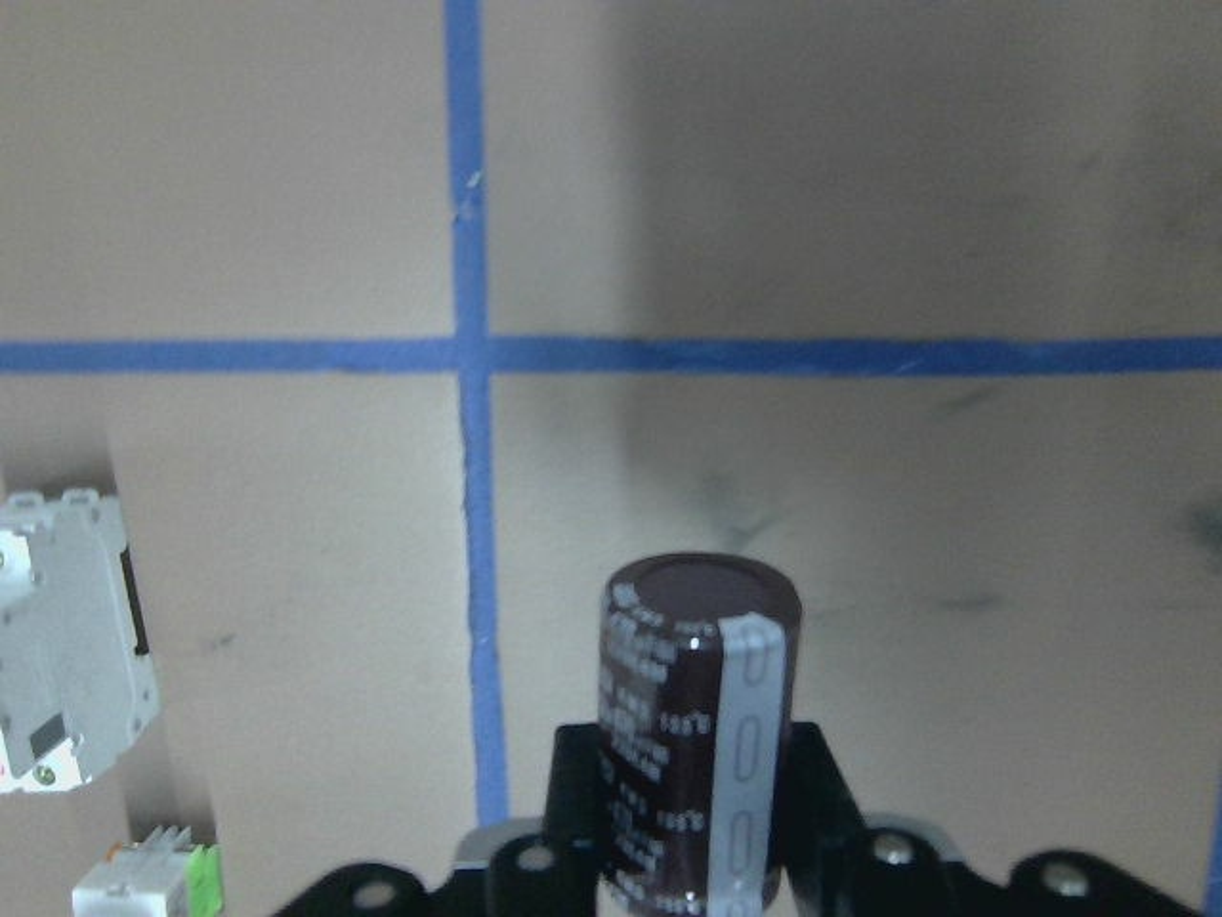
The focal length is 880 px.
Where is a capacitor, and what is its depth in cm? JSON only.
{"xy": [697, 644], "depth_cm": 12.1}
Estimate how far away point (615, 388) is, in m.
0.249
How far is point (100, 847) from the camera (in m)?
0.290
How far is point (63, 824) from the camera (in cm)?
28.8
